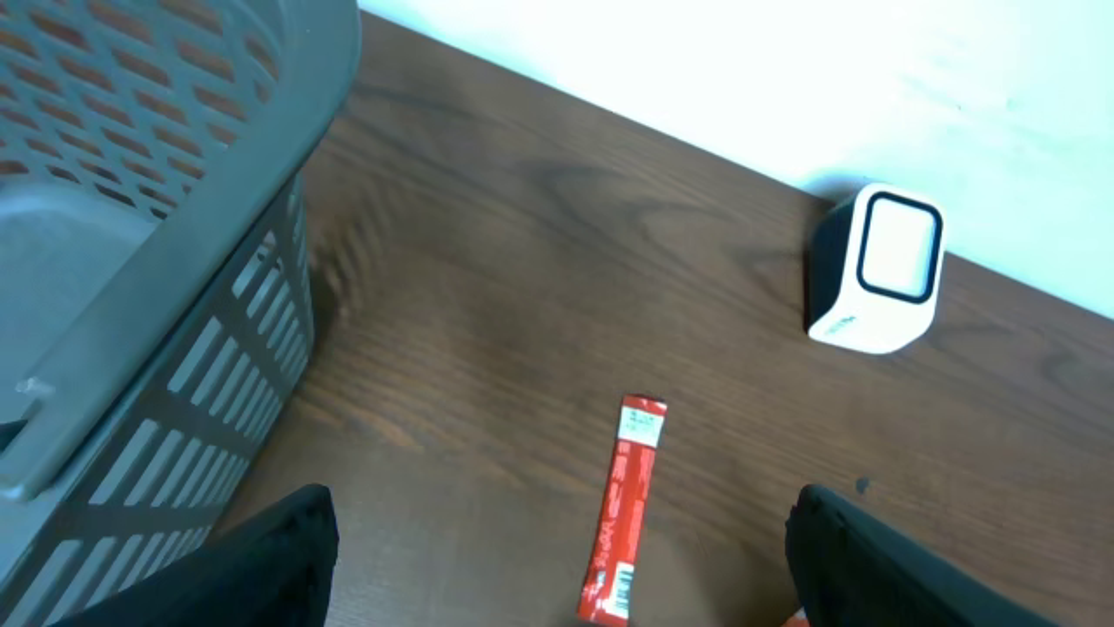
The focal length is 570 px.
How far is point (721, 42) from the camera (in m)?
0.450
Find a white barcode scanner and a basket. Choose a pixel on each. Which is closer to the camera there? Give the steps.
White barcode scanner: pixel (876, 253), depth ≈ 45.4 cm
Basket: pixel (171, 98), depth ≈ 24.8 cm
Comparison: 24.8 < 45.4
Answer: basket
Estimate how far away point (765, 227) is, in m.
0.532
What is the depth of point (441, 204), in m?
0.460
